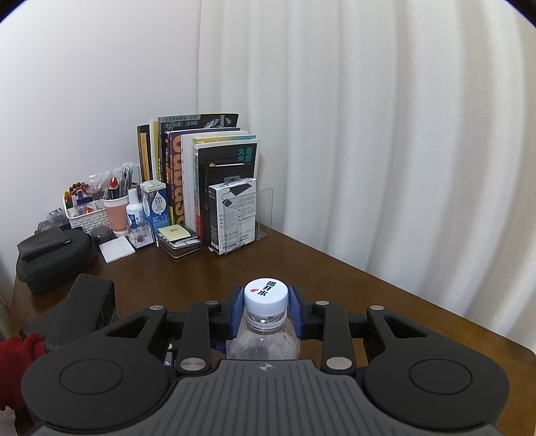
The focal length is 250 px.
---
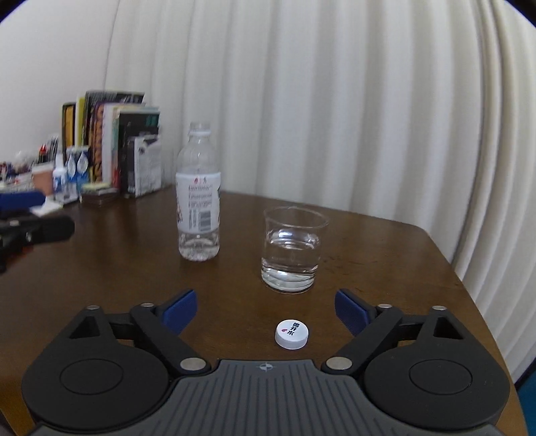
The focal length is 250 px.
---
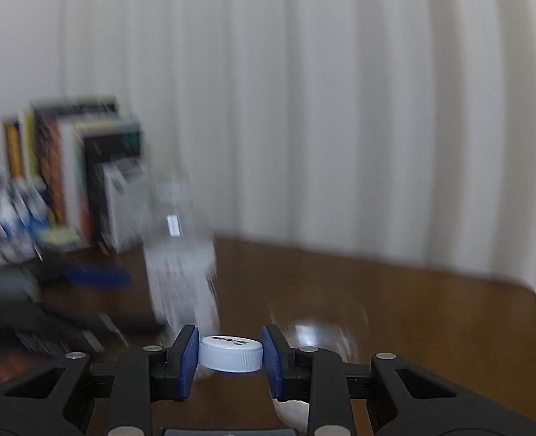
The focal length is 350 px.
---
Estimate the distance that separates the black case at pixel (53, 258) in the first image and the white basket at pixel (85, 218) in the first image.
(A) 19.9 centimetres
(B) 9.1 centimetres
A
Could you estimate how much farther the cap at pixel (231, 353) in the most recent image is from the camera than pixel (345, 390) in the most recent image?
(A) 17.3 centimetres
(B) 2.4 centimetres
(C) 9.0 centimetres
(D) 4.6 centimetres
D
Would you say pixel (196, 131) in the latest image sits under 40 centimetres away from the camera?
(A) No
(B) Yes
A
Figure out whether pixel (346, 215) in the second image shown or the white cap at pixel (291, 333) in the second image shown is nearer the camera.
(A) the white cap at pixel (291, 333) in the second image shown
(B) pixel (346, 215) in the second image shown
A
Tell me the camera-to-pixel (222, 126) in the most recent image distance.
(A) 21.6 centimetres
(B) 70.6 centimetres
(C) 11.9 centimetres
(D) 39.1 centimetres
B
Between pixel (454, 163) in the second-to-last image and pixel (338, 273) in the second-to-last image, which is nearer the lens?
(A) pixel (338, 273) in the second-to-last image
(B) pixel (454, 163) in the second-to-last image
A
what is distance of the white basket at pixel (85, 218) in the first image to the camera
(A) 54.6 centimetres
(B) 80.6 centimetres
A
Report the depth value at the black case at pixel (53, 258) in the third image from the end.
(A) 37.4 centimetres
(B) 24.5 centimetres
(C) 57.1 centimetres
A
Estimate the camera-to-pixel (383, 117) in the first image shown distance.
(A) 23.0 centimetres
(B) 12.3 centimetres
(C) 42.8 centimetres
C
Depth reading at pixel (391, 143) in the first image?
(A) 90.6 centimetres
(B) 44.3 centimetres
B
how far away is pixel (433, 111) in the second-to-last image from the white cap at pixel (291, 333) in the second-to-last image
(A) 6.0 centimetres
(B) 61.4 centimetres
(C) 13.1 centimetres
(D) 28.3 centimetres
B
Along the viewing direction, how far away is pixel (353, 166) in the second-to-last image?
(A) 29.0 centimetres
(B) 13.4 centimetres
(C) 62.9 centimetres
C
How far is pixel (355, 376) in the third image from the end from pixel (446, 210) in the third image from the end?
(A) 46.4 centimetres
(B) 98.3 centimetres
A
